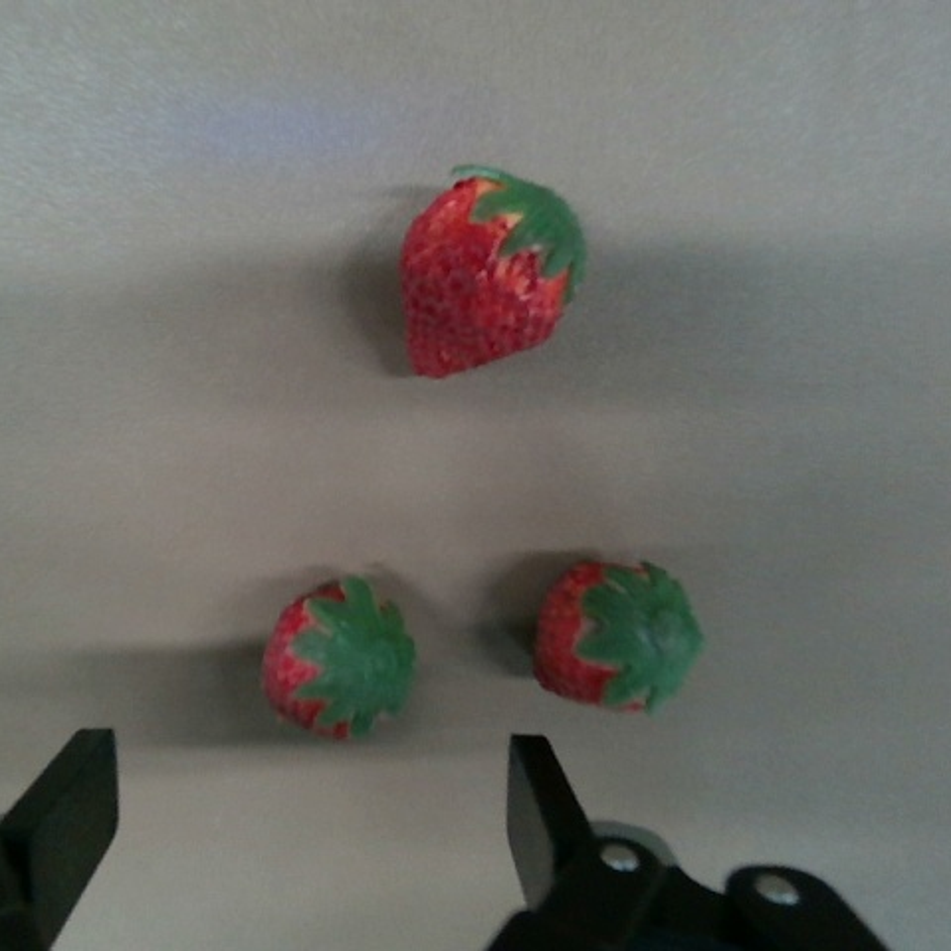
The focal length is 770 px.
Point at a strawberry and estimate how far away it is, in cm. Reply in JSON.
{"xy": [494, 252], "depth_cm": 12.2}
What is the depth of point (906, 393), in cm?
16.1
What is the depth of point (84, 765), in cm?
13.6
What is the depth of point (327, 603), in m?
0.163
